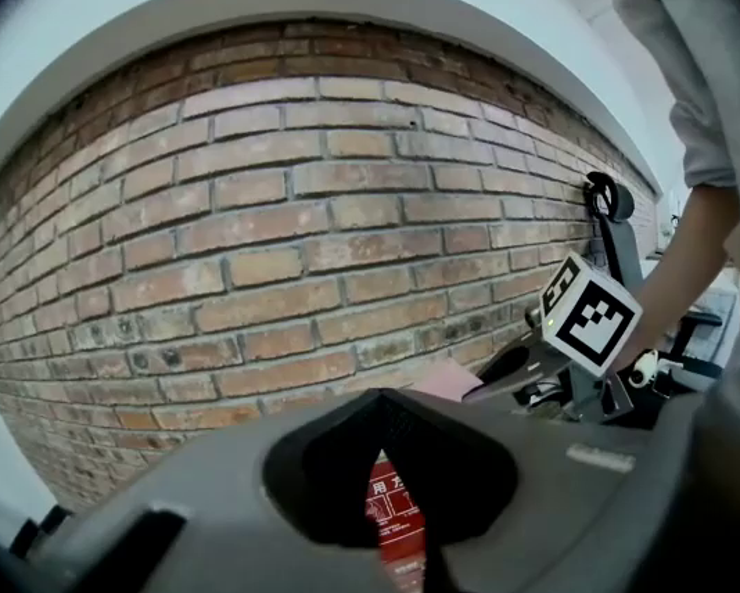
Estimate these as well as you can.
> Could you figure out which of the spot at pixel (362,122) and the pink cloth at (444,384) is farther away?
The spot at pixel (362,122) is further away.
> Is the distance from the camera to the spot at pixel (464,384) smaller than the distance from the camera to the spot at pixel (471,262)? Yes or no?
Yes
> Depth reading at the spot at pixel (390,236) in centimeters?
It's about 33.4 cm away.
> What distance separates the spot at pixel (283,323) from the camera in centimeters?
Roughly 31.4 cm.
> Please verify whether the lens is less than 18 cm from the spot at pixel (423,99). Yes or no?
No
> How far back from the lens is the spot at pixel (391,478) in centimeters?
Roughly 33.9 cm from the viewpoint.
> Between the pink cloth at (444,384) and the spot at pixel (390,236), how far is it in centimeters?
Best guess: 23.6 cm.
